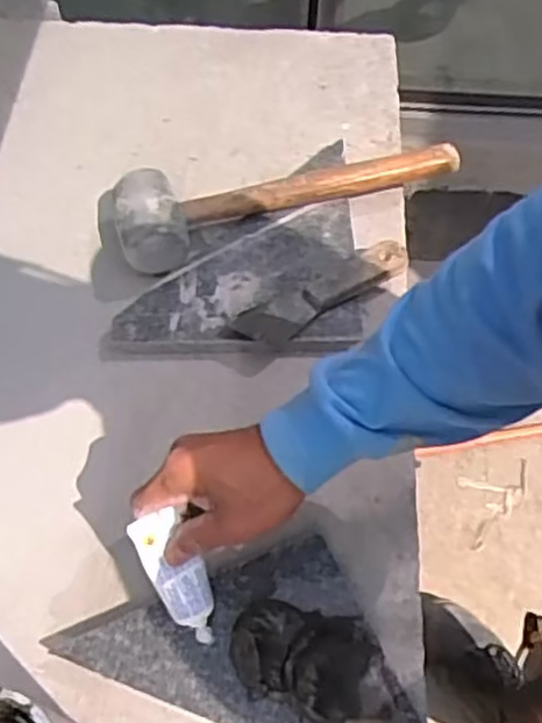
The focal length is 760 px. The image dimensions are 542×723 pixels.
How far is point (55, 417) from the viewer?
64.7cm

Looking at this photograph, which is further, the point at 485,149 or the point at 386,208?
the point at 485,149

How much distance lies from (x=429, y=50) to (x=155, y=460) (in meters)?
1.798

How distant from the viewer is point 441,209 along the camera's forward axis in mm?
1487

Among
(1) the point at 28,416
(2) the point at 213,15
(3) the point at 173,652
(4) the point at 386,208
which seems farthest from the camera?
(2) the point at 213,15

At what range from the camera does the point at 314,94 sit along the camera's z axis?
33.89 inches

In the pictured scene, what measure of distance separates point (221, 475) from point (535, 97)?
1.056 metres

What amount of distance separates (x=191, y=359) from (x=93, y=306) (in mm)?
110

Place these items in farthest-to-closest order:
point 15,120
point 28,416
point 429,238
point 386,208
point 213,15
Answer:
point 429,238, point 213,15, point 15,120, point 386,208, point 28,416

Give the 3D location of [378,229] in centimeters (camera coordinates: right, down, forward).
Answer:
(10.7, -13.1, 75.9)

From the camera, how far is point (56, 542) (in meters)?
0.596

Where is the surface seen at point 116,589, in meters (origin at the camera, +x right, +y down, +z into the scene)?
(-0.117, 0.173, 0.577)

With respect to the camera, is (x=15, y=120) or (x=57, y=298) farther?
(x=15, y=120)

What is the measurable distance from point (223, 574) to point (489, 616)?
857 mm

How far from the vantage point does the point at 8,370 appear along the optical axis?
67.6 centimetres

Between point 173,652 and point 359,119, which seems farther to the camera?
point 359,119

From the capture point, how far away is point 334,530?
59.4 centimetres

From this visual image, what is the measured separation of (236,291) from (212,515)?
0.845ft

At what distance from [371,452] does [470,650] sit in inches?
33.10

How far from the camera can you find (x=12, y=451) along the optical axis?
63.4 centimetres

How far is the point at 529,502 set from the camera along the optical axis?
4.540ft

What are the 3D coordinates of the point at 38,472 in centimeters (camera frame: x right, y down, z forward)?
(-19.0, 9.1, 62.4)

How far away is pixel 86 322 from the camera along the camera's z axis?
2.291 feet
